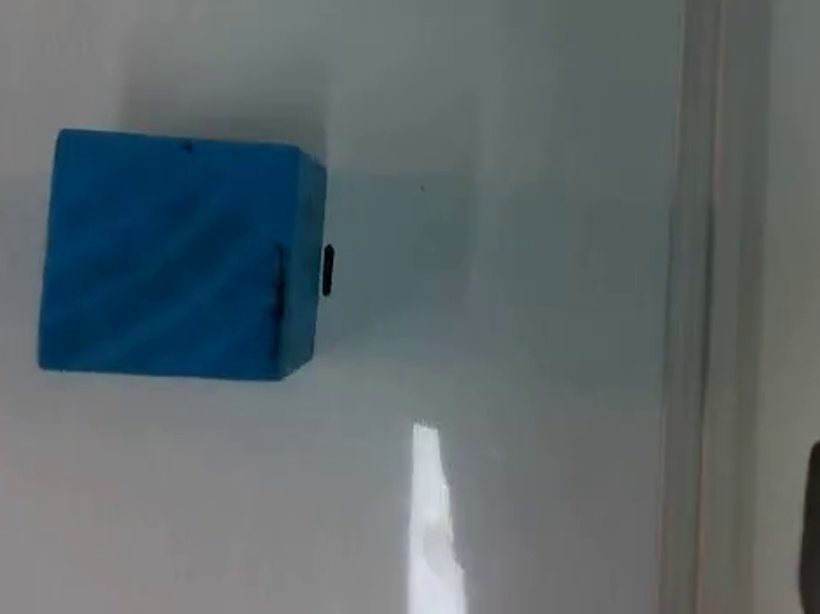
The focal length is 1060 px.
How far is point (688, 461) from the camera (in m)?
0.269
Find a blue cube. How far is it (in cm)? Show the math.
Pixel: (185, 243)
Edge pixels: (174, 375), (191, 140)
Size in the image = √((191 - 174)² + (375 - 140)²) = 236 px
Actual size ≈ 4.9 cm
Depth = focal length · actual size / size in the image = 1060 · 4.9 / 236 = 22.0 cm
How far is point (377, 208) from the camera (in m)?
0.272
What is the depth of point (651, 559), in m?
0.267
